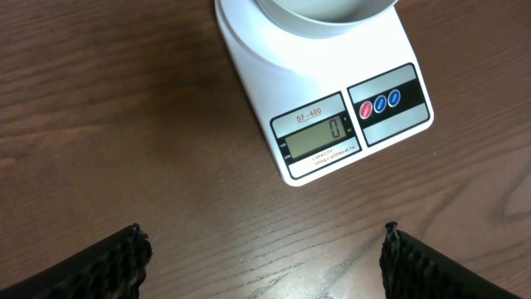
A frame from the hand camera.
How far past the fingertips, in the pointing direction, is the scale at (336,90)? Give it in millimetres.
Estimated 158 mm.
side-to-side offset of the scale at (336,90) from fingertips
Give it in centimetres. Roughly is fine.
Roughly 6 cm to the right for the scale at (336,90).
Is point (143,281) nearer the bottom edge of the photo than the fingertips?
Yep.
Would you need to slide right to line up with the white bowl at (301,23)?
yep
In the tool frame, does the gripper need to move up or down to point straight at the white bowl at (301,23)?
In the tool frame, the vertical direction toward the white bowl at (301,23) is up.
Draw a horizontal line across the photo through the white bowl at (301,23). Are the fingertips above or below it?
In the photo, the fingertips are below the white bowl at (301,23).
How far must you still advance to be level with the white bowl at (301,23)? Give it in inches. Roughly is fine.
5 in along the approach axis.
